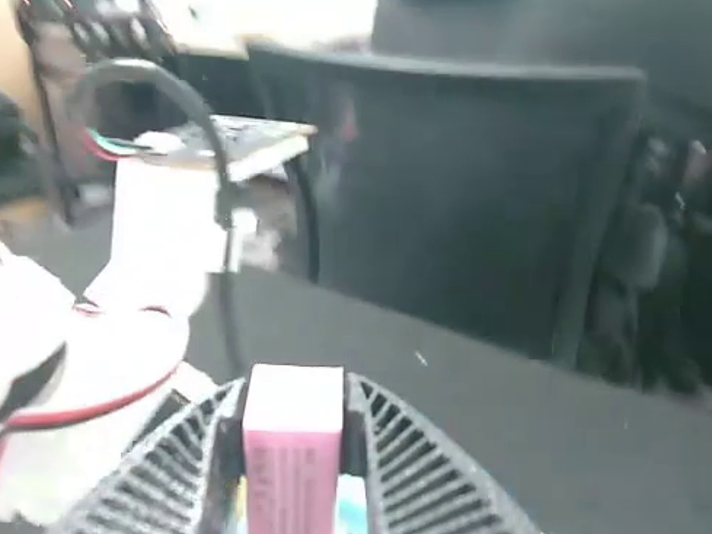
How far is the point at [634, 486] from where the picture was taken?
37.9 centimetres
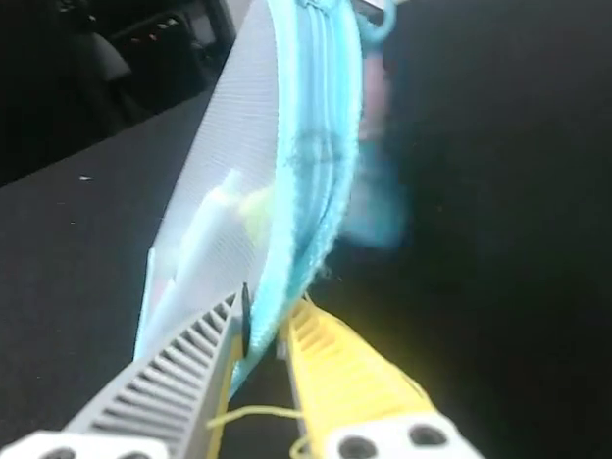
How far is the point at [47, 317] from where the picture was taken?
38.1 centimetres
